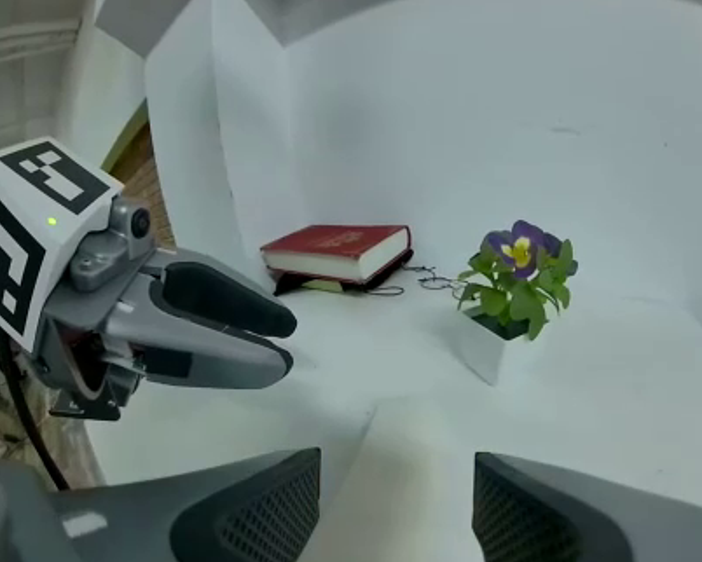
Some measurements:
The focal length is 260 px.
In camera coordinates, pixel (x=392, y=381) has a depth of 0.263 metres.
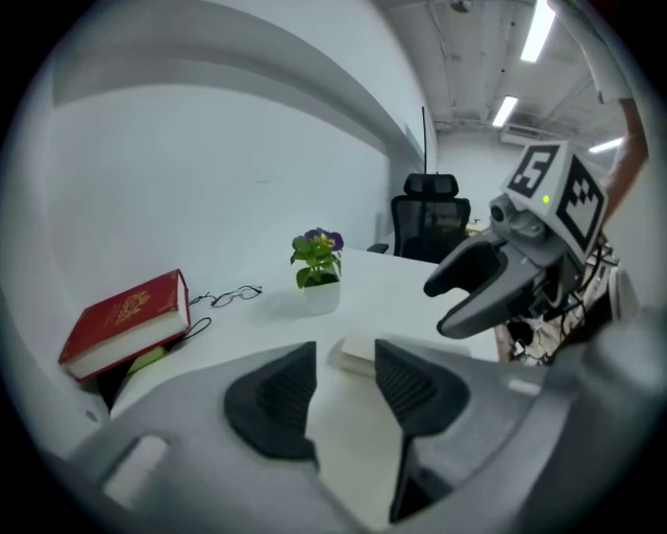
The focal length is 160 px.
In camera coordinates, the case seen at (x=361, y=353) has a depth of 0.178 metres.
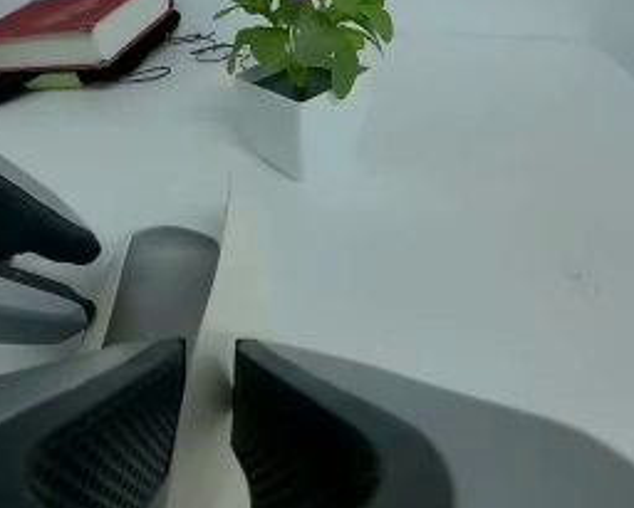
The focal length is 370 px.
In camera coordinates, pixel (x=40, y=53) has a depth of 0.304 metres.
